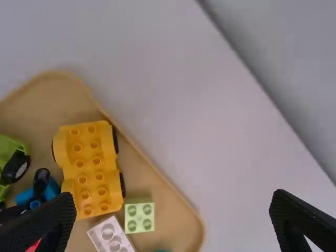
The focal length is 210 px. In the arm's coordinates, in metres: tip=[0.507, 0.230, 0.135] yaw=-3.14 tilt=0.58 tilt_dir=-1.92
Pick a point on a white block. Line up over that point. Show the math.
White block: pixel (111, 237)
Spot straight below the gripper: (145, 167)
Error right in the image ≈ -0.036 m
Error up in the image ≈ -0.074 m
Image right, in the arm's axes = (cos(yaw), sin(yaw)) = (cos(-3.14), sin(-3.14)) = (-1.000, -0.002)
Image up, in the arm's axes = (-sin(yaw), cos(yaw)) = (0.002, -1.000)
Move = error right × image right + error up × image up = -0.036 × (-1.000, -0.002) + (-0.074) × (0.002, -1.000) = (0.036, 0.074) m
Goal = tip + move = (0.507, 0.230) + (0.036, 0.074) = (0.543, 0.304) m
Distance to move = √(0.036² + 0.074²) = 0.082 m
Lined up to begin with (within 0.02 m)? 0.082 ≥ 0.02, so no
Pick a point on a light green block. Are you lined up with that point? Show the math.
Light green block: pixel (140, 216)
Spot straight below the gripper: (145, 167)
Error right in the image ≈ -0.006 m
Error up in the image ≈ -0.052 m
Image right, in the arm's axes = (cos(yaw), sin(yaw)) = (cos(-3.14), sin(-3.14)) = (-1.000, -0.002)
Image up, in the arm's axes = (-sin(yaw), cos(yaw)) = (0.002, -1.000)
Move = error right × image right + error up × image up = -0.006 × (-1.000, -0.002) + (-0.052) × (0.002, -1.000) = (0.006, 0.052) m
Goal = tip + move = (0.507, 0.230) + (0.006, 0.052) = (0.513, 0.282) m
Distance to move = √(0.006² + 0.052²) = 0.052 m
Lined up (within 0.02 m)? 0.052 ≥ 0.02, so no
